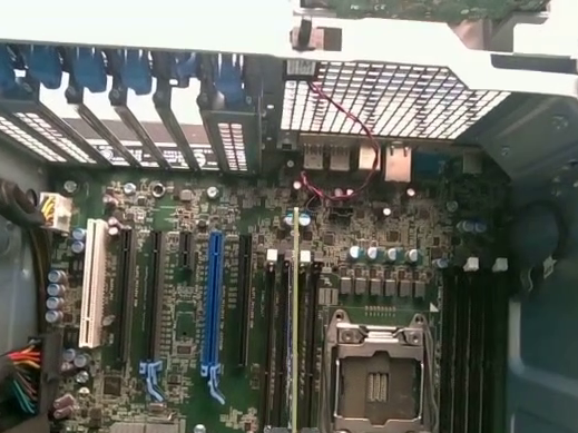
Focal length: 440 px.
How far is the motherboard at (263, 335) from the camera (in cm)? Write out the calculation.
True span ≈ 30.2 cm
Endpoints: (65, 345), (497, 324)
Span in pixels = √((497 - 65)² + (345 - 324)²) = 433 px
Depth = focal length · true span / span in pixels = 440 · 30.2 / 433 = 30.7 cm
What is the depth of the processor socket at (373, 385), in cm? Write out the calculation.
True span ≈ 7.7 cm
Endpoints: (322, 383), (431, 389)
Span in pixels = √((431 - 322)² + (389 - 383)²) = 109 px
Depth = focal length · true span / span in pixels = 440 · 7.7 / 109 = 31.1 cm
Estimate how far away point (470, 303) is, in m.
0.309
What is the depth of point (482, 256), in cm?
31.3
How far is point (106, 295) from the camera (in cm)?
30.5
